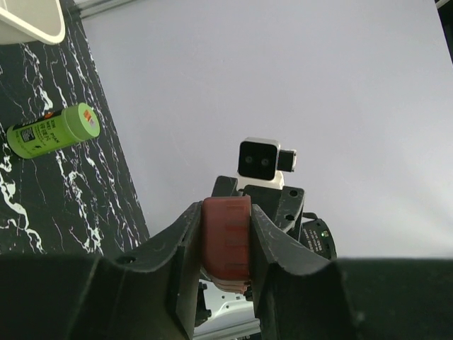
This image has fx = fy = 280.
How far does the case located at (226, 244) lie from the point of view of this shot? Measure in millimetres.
around 116 millimetres
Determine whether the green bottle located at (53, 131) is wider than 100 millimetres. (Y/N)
N
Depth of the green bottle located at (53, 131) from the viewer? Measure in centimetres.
around 36.3 centimetres
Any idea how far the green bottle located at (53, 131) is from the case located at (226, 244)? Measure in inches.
around 13.7 inches
